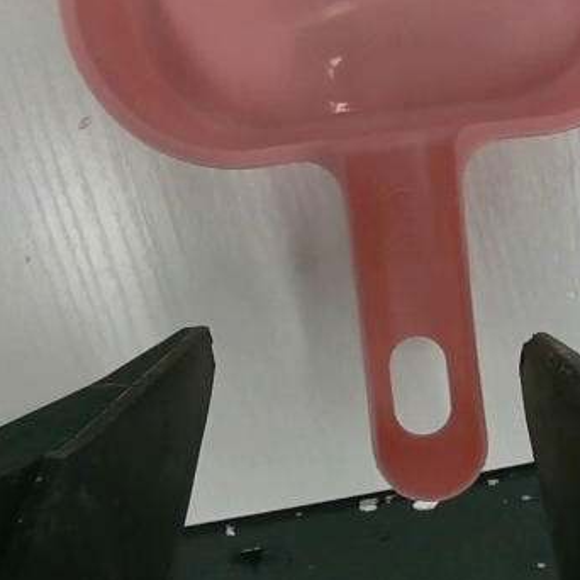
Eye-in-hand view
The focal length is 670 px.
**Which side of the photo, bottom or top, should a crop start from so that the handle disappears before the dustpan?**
bottom

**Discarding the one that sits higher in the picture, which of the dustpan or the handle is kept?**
the handle

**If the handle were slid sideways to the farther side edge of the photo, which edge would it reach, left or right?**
left

